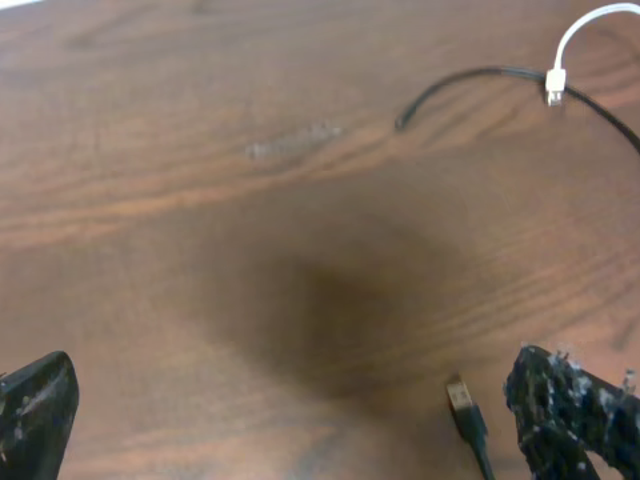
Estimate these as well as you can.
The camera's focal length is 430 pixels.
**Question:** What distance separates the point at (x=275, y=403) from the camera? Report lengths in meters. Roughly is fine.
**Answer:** 0.26 m

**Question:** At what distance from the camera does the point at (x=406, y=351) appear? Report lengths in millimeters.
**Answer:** 280 mm

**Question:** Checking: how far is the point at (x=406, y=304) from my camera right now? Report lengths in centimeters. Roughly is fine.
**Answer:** 30 cm

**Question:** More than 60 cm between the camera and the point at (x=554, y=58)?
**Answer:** nope

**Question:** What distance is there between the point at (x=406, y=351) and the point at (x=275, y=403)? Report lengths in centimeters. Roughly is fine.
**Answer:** 9 cm

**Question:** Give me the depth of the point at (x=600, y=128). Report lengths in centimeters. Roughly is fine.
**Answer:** 37 cm

